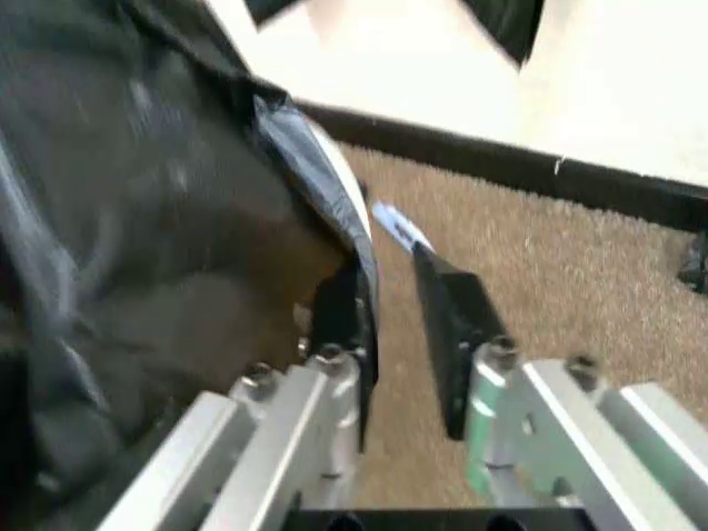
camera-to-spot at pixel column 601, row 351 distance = 357 mm
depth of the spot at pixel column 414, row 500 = 371 mm
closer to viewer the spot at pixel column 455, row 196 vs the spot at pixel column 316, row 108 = The spot at pixel column 455, row 196
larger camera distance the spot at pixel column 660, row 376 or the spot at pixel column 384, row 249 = The spot at pixel column 384, row 249
